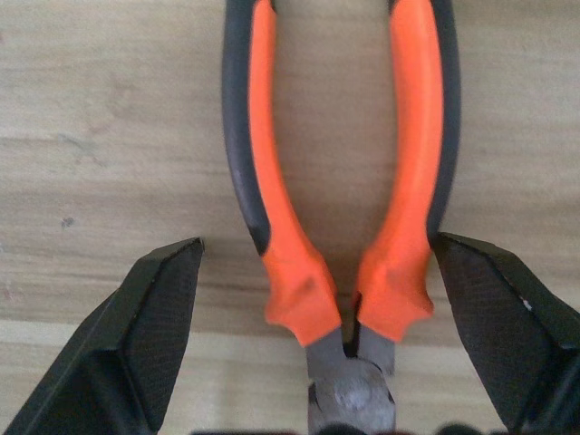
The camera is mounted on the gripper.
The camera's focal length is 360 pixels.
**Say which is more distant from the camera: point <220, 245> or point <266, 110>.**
point <220, 245>

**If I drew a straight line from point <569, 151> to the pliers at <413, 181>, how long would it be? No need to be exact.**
approx. 5 centimeters

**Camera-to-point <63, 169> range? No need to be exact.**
approx. 10 centimeters

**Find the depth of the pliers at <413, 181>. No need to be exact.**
approx. 9 centimeters

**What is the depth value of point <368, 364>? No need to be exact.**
approx. 9 centimeters

